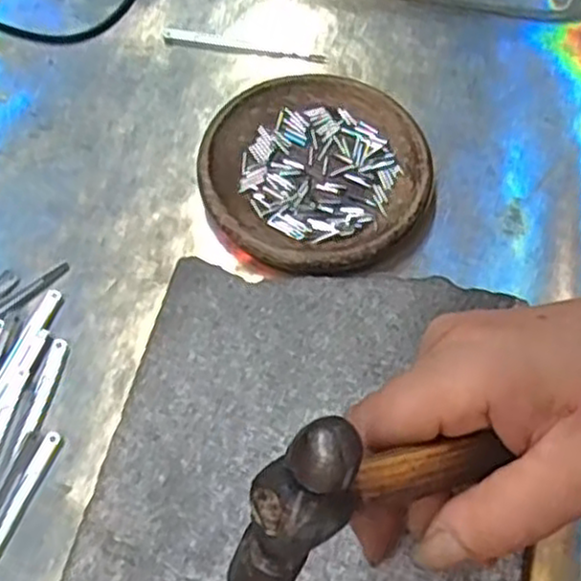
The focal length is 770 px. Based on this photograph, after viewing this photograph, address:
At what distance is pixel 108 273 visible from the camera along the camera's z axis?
1.254 ft

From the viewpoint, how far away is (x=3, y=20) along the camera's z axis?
44.3 cm

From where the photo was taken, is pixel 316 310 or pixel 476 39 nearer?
pixel 316 310

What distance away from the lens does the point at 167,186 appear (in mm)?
401

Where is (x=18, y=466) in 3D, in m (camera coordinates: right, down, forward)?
(-0.116, 0.075, 0.337)

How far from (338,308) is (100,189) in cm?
16.2

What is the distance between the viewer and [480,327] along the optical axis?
0.23 metres

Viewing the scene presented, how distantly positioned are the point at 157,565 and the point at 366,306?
0.401ft

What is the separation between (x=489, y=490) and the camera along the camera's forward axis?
0.23m

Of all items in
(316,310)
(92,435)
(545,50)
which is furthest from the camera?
(545,50)

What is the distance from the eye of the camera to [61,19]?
1.453 ft

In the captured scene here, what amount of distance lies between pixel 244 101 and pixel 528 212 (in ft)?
0.52

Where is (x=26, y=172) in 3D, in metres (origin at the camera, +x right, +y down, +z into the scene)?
(-0.138, -0.062, 0.407)

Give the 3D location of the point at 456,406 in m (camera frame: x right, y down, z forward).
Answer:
(0.048, 0.034, 0.222)

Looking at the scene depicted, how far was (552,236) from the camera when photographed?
0.38m

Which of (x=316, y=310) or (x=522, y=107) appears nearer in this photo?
(x=316, y=310)

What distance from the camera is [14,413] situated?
1.122 ft

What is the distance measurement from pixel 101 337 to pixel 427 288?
0.16 m

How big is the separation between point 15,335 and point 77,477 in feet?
0.24

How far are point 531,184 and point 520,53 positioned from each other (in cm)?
9.0

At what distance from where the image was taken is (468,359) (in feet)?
0.73

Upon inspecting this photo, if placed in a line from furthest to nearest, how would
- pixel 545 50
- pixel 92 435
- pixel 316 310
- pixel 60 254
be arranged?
1. pixel 545 50
2. pixel 60 254
3. pixel 92 435
4. pixel 316 310

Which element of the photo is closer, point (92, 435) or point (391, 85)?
point (92, 435)
